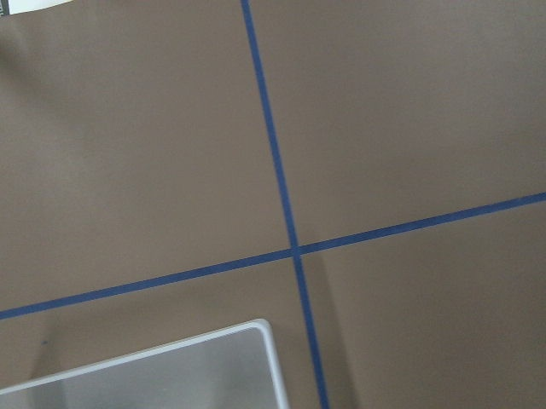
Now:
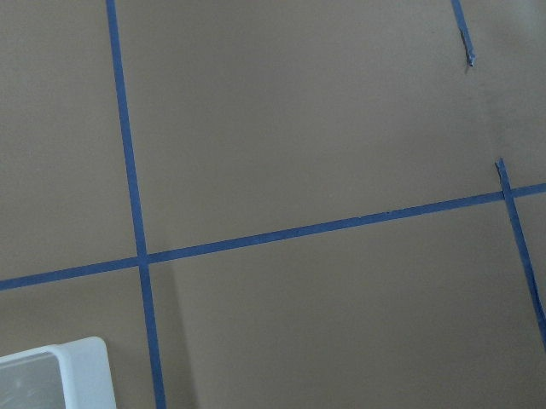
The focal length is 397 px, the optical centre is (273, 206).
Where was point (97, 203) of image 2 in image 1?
[252, 203]
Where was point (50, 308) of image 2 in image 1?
[220, 295]
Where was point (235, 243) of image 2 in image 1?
[376, 234]
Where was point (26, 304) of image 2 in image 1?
[200, 292]
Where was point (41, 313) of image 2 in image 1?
[212, 299]
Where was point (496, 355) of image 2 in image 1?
out of view
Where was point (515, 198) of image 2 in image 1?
out of view
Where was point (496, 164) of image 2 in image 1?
out of view
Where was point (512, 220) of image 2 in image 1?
out of view
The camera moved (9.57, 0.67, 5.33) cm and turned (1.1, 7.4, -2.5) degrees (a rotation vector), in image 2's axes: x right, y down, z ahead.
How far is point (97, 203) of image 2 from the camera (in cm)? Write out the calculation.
Same point in image 1: (252, 203)
Lens distortion: small
Corrected for the turn = (252, 203) rotated by (-1.1, -7.4, 2.5) degrees = (200, 209)
Disparity in x = 200 - 97 = 103 px
Pixels from centre = 200 - 273 = -73 px
Depth = (focal length × move right - pixels from centre × move ahead) / disparity = (397 × 9.57 - (-73) × 5.33) / 103 = (3799.29 - (-389.09)) / 103 = 4188.38 / 103 = 40.7 cm
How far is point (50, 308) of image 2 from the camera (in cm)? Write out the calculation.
Same point in image 1: (220, 295)
Lens distortion: small
Corrected for the turn = (220, 295) rotated by (-1.1, -7.4, 2.5) degrees = (162, 302)
Disparity in x = 162 - 50 = 112 px
Pixels from centre = 162 - 273 = -111 px
Depth = (focal length × move right - pixels from centre × move ahead) / disparity = (397 × 9.57 - (-111) × 5.33) / 112 = (3799.29 - (-591.63)) / 112 = 4390.92 / 112 = 39.2 cm
